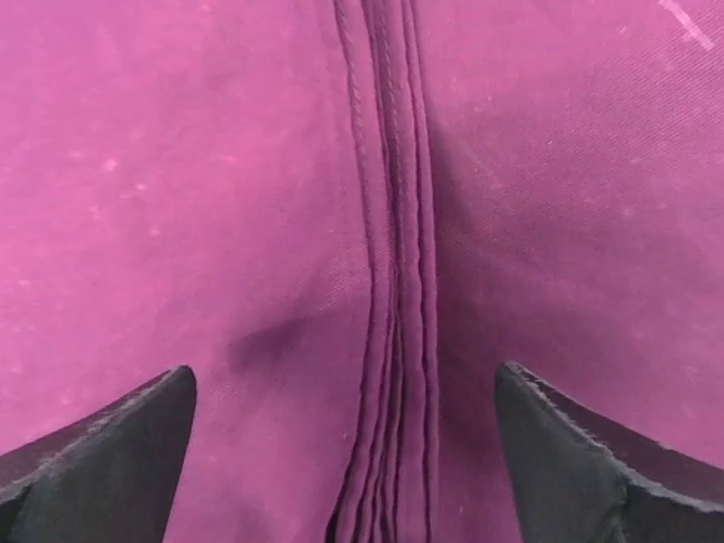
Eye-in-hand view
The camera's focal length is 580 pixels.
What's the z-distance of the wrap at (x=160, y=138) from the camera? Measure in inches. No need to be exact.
7 in
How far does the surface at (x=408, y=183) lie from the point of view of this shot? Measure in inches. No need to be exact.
6 in
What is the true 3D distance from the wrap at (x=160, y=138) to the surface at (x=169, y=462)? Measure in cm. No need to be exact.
9 cm
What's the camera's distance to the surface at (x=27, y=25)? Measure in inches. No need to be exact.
7 in
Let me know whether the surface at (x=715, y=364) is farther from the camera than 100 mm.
Yes
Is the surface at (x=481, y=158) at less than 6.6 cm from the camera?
No
